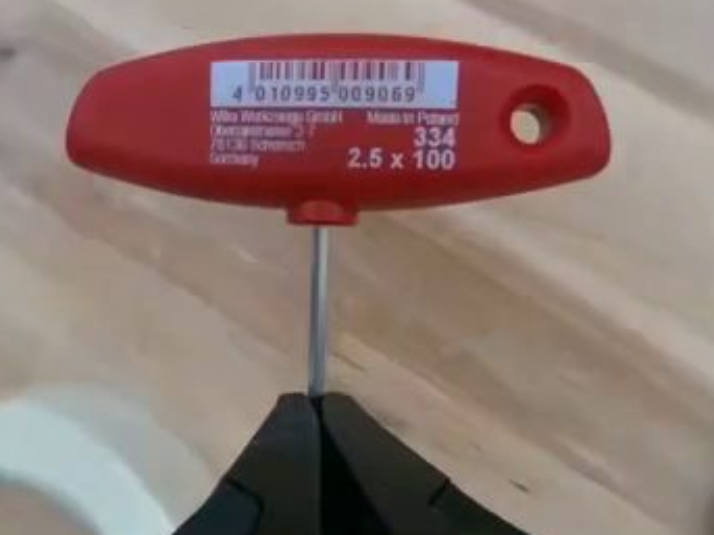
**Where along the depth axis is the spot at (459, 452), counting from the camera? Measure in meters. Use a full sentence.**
The spot at (459, 452) is at a depth of 0.176 m.

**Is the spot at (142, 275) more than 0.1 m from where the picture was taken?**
yes

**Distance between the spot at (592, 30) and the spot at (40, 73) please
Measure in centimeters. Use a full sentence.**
The straight-line distance between the spot at (592, 30) and the spot at (40, 73) is 14.9 cm.

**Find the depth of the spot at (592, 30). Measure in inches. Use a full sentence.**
Along the camera's viewing axis, the spot at (592, 30) is 6.9 in out.

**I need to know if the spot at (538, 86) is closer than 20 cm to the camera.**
yes

